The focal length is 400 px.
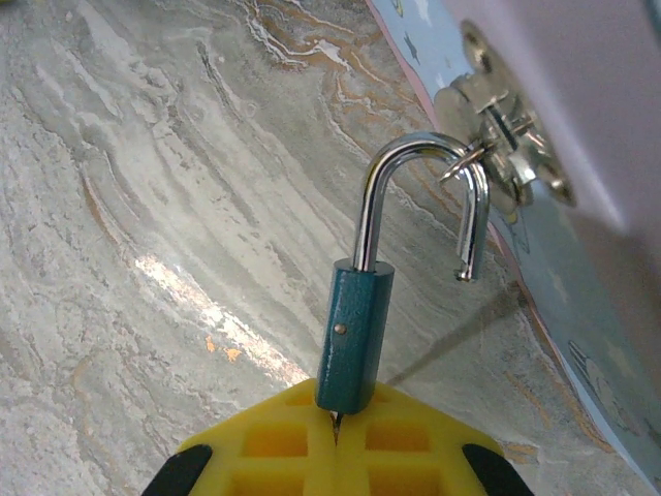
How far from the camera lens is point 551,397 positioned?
105mm

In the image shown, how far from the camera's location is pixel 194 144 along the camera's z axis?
11.9 cm

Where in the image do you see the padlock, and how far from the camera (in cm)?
[353,336], 7.0 cm

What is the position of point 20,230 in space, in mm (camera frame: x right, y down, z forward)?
(-104, -5, 133)

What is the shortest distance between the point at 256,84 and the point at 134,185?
0.049 meters

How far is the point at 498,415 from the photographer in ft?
0.353

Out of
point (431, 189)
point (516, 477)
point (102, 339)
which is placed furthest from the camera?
point (102, 339)

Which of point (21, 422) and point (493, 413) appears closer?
point (493, 413)

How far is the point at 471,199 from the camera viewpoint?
67mm

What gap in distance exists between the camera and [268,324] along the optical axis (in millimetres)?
118

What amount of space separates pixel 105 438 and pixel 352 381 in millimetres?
105

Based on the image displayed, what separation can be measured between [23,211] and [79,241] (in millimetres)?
23

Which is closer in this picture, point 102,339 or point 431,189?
point 431,189

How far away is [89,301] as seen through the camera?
5.07 inches

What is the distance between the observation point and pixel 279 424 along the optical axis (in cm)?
7.2

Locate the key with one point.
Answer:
(335, 422)

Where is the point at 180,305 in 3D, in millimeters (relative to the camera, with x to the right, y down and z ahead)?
(-47, 18, 123)

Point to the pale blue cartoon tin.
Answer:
(578, 124)

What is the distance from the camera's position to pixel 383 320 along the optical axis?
73mm

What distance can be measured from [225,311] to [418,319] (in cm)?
5.7
